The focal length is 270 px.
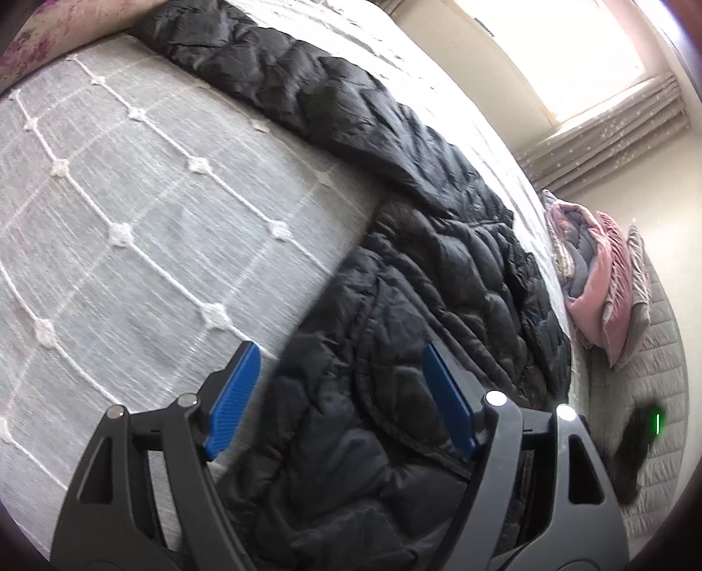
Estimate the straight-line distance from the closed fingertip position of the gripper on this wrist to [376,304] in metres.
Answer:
0.04

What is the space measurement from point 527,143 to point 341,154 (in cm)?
235.9

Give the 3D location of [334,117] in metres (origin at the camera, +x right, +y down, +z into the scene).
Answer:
(-0.005, -0.139, 0.201)

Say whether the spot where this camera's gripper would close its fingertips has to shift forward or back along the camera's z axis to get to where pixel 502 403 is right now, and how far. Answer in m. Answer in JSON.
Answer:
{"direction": "back", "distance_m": 0.066}

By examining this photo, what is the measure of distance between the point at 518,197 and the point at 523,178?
16.32 inches

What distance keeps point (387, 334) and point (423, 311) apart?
43 mm

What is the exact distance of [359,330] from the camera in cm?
14.8

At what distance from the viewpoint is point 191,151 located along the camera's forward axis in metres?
0.14

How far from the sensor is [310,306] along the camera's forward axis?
0.542 ft

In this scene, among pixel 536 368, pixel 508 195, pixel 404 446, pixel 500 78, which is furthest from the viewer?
pixel 500 78

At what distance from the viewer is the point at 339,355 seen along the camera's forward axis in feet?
0.46

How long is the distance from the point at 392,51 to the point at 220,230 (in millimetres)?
705

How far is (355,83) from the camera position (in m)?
0.22

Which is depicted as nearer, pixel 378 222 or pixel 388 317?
pixel 388 317

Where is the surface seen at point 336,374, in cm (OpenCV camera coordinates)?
(-0.2, 5.0, 13.4)

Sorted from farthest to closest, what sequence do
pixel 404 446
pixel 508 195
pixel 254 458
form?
pixel 508 195 > pixel 404 446 > pixel 254 458

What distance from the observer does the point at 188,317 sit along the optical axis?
0.394ft

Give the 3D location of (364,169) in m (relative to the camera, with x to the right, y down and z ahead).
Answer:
(0.021, -0.095, 0.218)

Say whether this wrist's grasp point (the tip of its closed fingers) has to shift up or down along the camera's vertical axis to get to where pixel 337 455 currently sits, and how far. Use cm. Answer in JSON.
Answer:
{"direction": "down", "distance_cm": 5.3}

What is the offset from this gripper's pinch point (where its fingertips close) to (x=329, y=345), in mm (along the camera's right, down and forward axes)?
(-5, 0, 9)

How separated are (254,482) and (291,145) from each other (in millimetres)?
226

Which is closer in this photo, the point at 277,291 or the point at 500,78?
the point at 277,291

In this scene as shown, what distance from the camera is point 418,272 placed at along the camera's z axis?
0.20 meters

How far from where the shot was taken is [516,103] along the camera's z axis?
1.45m

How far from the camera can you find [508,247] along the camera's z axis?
0.33 meters

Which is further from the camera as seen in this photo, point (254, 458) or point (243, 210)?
point (243, 210)

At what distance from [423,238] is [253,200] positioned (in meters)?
0.13
